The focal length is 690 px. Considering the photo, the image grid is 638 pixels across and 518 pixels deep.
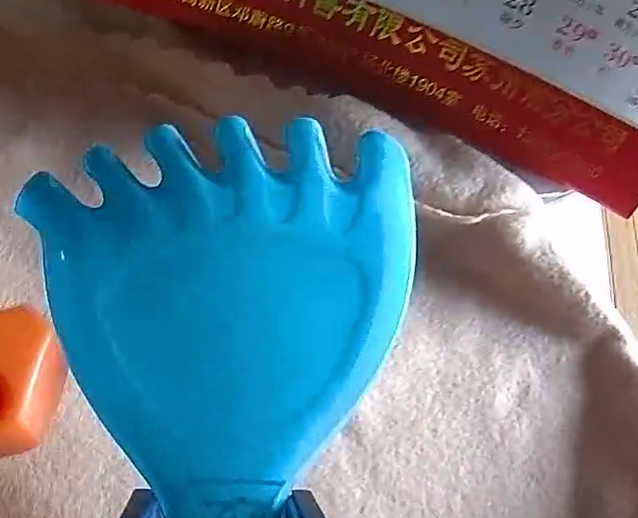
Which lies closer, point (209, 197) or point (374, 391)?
point (209, 197)

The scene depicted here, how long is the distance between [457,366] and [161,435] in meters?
0.13

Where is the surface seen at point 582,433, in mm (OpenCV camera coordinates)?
(94, 58, 224)

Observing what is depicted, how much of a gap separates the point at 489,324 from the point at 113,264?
14.9 centimetres

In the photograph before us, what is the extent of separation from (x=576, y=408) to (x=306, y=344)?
145mm

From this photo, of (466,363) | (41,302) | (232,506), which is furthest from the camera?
(466,363)

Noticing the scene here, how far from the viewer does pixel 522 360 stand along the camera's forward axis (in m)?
0.23

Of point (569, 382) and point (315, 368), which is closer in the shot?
point (315, 368)

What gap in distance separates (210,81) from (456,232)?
9.5cm

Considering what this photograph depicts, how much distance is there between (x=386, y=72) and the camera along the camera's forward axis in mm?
222

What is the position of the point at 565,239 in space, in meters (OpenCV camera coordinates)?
(0.091, -0.009, 0.245)

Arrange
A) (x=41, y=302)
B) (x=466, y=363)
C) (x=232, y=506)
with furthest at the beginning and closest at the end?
(x=466, y=363) > (x=41, y=302) > (x=232, y=506)

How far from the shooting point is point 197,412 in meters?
0.12

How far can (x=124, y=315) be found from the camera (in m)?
0.12

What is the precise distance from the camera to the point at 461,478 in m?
0.20

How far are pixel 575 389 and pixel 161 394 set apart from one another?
167 millimetres

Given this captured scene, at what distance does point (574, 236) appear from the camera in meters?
0.25

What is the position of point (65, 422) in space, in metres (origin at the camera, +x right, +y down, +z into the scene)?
(-0.068, 0.044, 0.174)

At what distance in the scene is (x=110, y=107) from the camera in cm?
23.3

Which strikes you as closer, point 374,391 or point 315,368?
point 315,368

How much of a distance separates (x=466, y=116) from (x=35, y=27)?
16.8 cm

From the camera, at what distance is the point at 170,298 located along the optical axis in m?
0.12

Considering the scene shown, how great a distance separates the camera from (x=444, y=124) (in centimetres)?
23.3
